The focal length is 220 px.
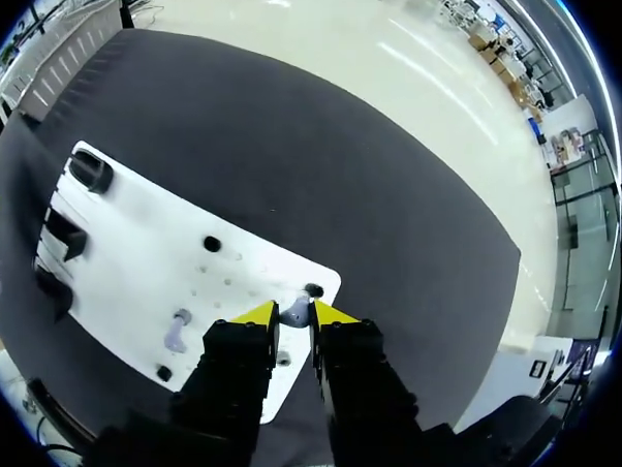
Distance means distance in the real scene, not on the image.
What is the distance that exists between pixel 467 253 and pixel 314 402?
0.796 ft

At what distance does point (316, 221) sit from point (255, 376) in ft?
0.42

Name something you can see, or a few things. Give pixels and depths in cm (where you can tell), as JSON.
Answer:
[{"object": "held earbud", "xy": [294, 311]}, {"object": "peg", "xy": [313, 290], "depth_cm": 15.7}]

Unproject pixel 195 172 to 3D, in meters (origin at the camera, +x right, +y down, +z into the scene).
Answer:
(-0.092, -0.049, 0.153)

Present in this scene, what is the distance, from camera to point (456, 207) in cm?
22.7

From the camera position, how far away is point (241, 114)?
168 millimetres

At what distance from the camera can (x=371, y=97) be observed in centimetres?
21.8

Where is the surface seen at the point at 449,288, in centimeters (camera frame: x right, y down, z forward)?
(16.1, 6.5, 21.1)

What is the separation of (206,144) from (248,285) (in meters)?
0.12

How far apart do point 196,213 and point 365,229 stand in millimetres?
138

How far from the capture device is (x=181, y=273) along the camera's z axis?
139 mm

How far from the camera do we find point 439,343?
20.2 centimetres

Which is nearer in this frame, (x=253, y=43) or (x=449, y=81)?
(x=253, y=43)

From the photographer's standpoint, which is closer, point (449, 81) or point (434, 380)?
point (434, 380)

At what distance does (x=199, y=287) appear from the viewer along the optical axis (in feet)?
0.46

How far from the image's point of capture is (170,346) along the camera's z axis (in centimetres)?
10.2

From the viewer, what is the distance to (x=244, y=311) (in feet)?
0.49

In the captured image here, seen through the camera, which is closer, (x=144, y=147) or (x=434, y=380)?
(x=144, y=147)
